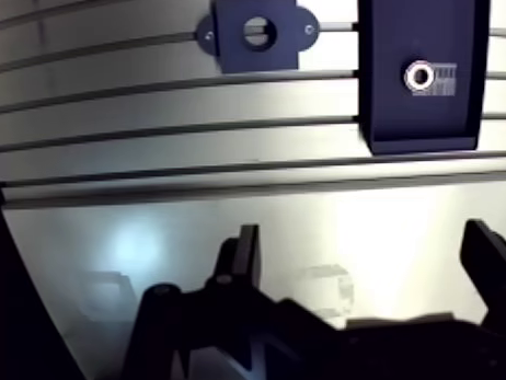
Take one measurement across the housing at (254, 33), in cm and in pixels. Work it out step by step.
Actual span ≈ 12.1 cm
Endpoints: (195, 36), (319, 30)
Apparent span = √((319 - 195)² + (36 - 30)²) = 124 px
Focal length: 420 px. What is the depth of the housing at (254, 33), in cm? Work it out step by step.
Depth = focal length · actual span / apparent span = 420 · 12.1 / 124 = 41.0 cm
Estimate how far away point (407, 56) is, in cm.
40.7
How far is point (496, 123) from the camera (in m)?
0.453
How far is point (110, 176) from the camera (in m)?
0.468
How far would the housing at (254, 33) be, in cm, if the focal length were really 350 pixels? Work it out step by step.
Depth = focal length · actual span / apparent span = 350 · 12.1 / 124 = 34.2 cm
